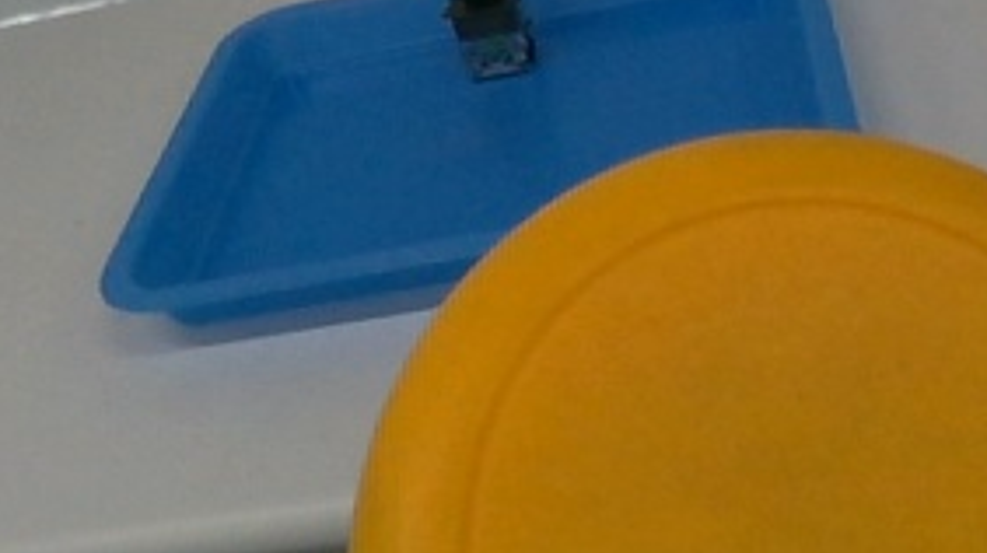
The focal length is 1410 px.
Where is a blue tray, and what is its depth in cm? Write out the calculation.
Location: (341, 169)
Opposite edges: (137, 207), (839, 43)
Apparent span = sqrt((839 - 137)^2 + (207 - 43)^2) = 721 px
True span: about 33.6 cm
Depth = focal length * true span / apparent span = 1410 * 33.6 / 721 = 65.7 cm
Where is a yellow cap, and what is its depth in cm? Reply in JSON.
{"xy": [824, 544], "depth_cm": 7.0}
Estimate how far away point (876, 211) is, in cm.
7.3
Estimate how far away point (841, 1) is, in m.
0.730
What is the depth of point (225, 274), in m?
0.647
